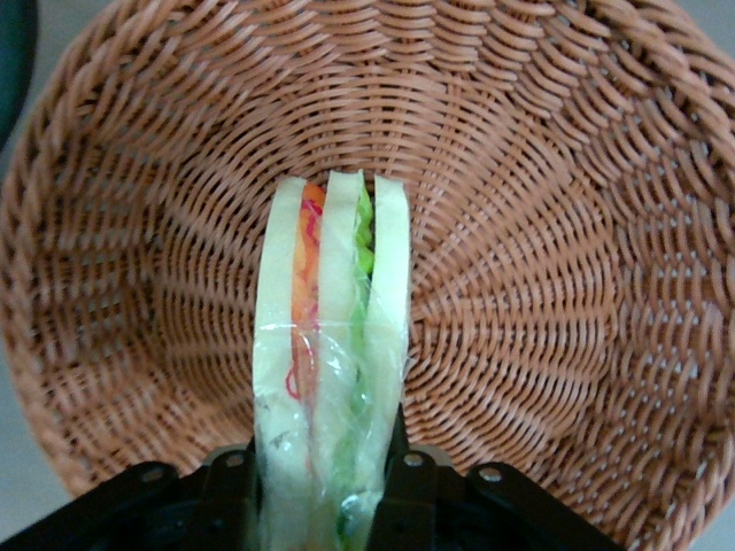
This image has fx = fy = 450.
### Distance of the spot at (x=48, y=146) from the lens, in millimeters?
155 millimeters.

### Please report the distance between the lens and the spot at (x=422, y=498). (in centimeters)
9.6 centimeters.

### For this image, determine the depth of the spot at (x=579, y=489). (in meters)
0.204 meters.

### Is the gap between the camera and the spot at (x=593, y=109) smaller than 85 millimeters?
No.

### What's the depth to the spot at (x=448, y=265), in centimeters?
19.7 centimeters.

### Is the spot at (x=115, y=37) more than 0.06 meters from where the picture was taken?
Yes.

